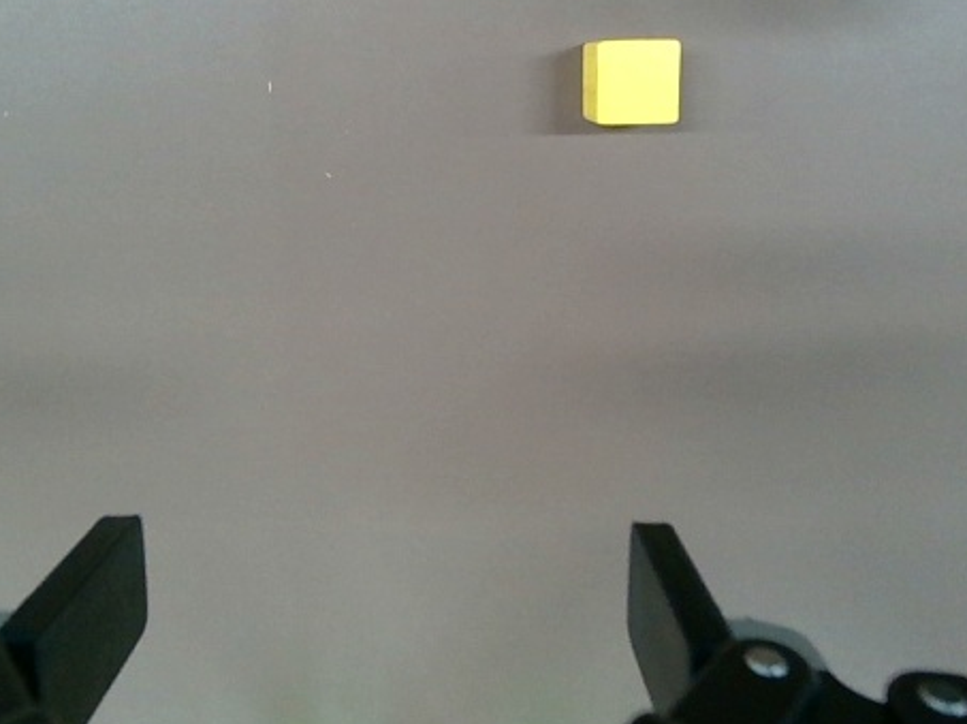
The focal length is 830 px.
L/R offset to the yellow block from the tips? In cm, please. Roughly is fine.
12 cm to the right
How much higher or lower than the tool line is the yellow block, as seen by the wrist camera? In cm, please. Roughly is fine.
12 cm up
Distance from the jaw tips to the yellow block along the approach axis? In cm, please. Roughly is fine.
34 cm
